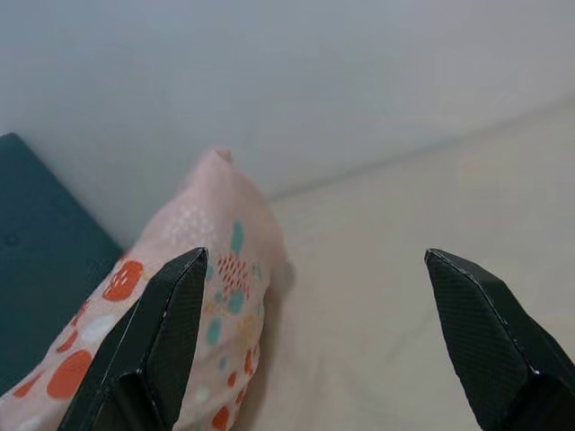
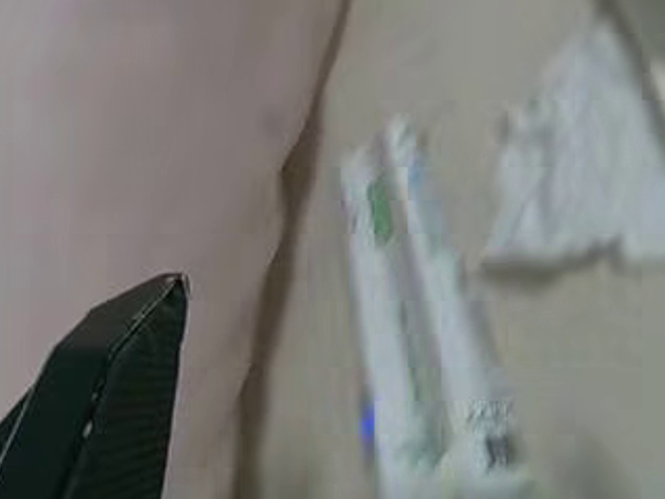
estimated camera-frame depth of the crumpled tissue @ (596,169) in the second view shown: 0.256 meters
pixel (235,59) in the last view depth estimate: 0.257 meters
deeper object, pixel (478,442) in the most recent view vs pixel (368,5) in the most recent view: pixel (368,5) in the most recent view
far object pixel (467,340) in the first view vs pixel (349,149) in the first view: pixel (349,149) in the first view
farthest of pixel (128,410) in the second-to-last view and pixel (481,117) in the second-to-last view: pixel (481,117) in the second-to-last view
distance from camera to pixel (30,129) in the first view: 0.915 meters
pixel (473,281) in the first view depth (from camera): 0.088 meters
